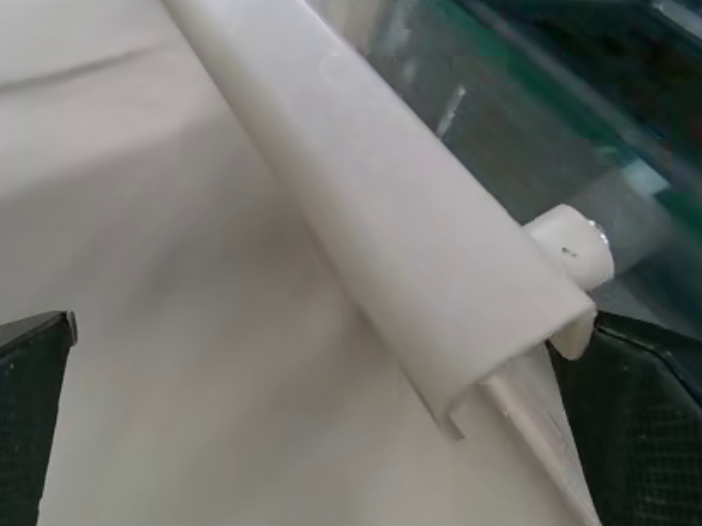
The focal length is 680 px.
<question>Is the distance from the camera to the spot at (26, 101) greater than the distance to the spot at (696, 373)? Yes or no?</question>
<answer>Yes.</answer>
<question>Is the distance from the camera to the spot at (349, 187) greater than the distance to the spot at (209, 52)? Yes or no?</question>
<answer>No.</answer>
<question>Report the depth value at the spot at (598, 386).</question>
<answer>87 mm.</answer>
